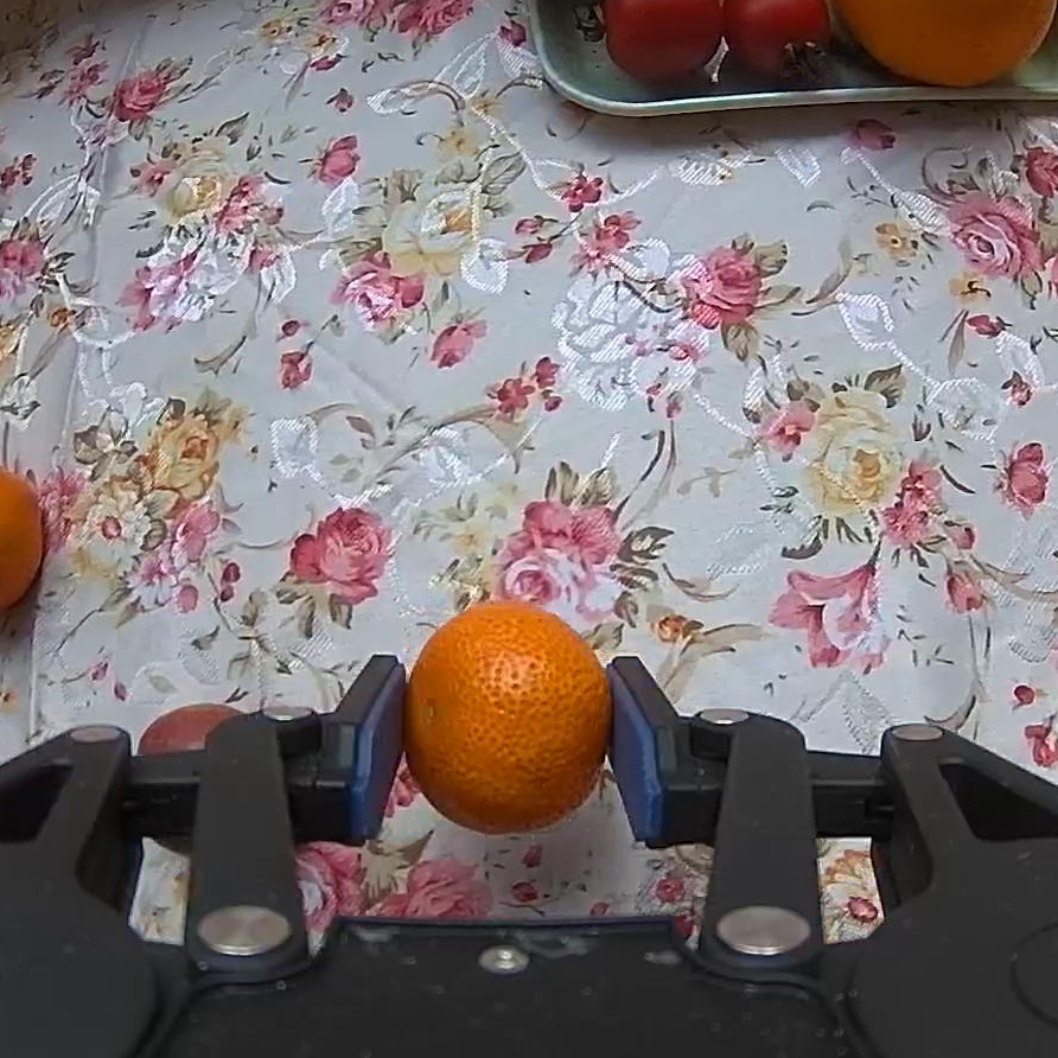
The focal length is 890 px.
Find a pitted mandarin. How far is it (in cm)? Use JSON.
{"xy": [507, 718], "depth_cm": 12.0}
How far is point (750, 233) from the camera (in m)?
0.223
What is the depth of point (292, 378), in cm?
22.7
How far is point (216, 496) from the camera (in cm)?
22.0
